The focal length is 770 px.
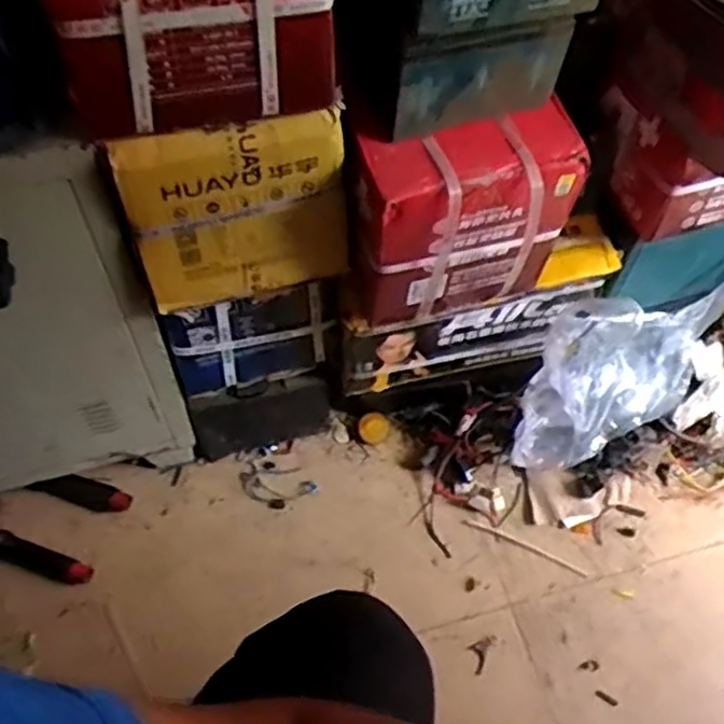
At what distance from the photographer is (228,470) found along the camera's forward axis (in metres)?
1.022

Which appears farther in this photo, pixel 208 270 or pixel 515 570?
pixel 515 570

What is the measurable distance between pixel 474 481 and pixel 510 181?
47.3cm

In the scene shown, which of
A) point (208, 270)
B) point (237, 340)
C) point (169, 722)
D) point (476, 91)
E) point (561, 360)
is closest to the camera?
point (169, 722)

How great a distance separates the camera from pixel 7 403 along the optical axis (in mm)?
787

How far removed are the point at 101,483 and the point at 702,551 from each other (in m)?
0.775

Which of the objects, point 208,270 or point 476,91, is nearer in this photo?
point 476,91

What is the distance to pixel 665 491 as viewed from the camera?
3.350 feet

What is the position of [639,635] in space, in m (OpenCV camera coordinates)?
(0.328, 0.323, 0.908)

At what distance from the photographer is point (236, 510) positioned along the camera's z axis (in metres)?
1.001

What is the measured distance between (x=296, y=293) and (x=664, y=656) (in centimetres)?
59.7

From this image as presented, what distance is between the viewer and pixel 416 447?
103.1cm

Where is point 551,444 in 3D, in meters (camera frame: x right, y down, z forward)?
(0.242, 0.106, 0.984)

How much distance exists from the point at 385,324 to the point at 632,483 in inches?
17.71

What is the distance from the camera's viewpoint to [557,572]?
0.956 m

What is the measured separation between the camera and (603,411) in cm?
94.8

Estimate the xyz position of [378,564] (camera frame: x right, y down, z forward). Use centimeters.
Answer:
(2.1, 25.5, 96.9)

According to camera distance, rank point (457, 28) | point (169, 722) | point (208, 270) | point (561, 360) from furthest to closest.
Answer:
point (561, 360) → point (208, 270) → point (457, 28) → point (169, 722)

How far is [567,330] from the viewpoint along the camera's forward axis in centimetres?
92.1

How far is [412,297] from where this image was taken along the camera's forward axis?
756 mm

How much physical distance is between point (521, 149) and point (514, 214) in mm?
60

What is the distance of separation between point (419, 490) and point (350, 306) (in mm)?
298
